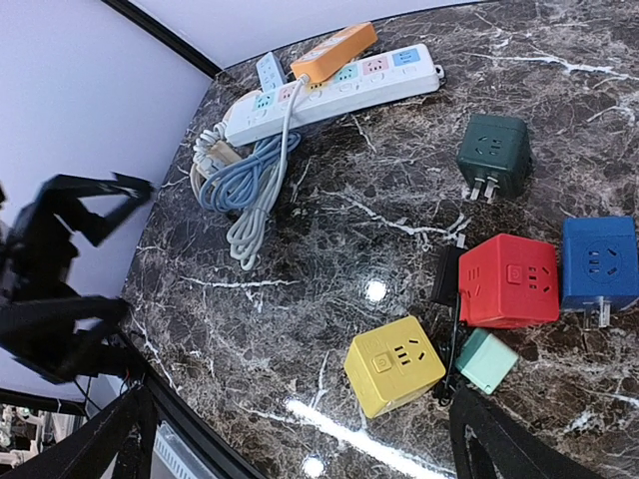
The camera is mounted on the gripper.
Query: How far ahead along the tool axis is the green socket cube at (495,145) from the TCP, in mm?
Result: 207 millimeters
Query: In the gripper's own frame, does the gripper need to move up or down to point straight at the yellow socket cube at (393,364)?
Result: down
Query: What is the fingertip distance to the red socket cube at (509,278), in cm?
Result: 17.4 centimeters
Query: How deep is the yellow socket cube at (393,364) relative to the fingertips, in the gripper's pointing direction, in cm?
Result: 11.7 centimeters
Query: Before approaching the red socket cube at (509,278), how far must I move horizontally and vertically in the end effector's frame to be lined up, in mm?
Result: right by 133 millimeters / down by 23 millimeters
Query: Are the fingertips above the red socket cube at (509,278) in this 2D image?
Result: no
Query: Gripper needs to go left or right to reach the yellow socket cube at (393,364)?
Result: right
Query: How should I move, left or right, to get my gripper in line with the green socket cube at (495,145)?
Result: right
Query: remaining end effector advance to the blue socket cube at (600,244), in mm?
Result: 100 millimeters
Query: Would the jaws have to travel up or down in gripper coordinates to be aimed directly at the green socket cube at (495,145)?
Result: up
